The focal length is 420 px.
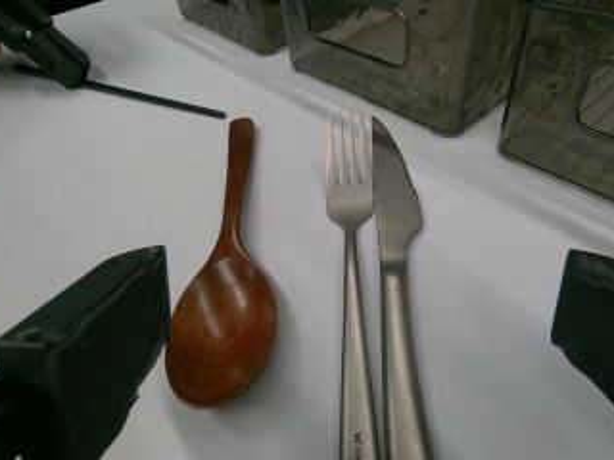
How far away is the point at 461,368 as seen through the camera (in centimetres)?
14.3

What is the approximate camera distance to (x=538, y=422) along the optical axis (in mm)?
127

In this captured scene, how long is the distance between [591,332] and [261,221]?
15.3 cm

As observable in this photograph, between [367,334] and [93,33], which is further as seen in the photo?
[93,33]

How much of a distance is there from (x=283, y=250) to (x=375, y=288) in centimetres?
4.7

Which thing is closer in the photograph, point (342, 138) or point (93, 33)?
point (342, 138)

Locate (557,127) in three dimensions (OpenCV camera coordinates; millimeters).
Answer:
(113, -46, 184)

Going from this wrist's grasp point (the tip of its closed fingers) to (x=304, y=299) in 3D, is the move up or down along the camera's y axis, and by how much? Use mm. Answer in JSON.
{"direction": "down", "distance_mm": 22}

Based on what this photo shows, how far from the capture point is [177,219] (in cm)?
21.7

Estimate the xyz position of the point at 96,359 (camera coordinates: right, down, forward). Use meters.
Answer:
(-0.032, 0.020, 0.065)

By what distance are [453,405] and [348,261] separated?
0.069m

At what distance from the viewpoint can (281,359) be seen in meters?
0.155

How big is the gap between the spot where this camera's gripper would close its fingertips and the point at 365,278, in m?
0.065

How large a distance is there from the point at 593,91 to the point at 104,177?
0.298m

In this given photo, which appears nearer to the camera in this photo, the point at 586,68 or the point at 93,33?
the point at 586,68

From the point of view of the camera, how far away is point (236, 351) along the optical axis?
148mm

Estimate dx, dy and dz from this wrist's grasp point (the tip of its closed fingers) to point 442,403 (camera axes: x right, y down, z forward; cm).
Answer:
(3.3, 5.1, 2.4)

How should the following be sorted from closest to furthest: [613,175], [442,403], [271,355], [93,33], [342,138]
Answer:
[442,403]
[271,355]
[613,175]
[342,138]
[93,33]

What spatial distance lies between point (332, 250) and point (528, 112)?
11.2 cm

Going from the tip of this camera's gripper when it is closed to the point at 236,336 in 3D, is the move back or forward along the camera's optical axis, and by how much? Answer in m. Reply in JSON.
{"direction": "forward", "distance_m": 0.039}

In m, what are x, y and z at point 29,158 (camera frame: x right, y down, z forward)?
(-0.183, -0.048, 0.279)

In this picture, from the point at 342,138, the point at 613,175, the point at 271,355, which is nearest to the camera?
the point at 271,355

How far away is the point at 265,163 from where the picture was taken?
23.8 centimetres

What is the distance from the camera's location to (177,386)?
14.2 centimetres

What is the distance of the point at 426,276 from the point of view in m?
0.170

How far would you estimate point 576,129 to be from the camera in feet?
0.584

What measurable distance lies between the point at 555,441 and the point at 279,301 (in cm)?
10.5
